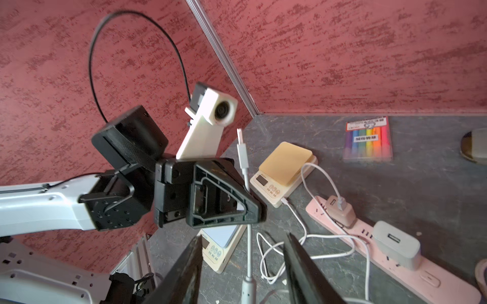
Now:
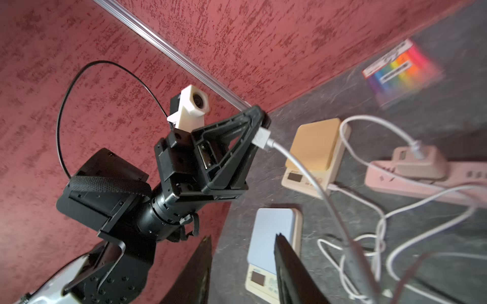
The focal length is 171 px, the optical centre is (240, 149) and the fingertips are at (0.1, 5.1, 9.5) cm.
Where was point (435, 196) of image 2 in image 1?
[339, 236]
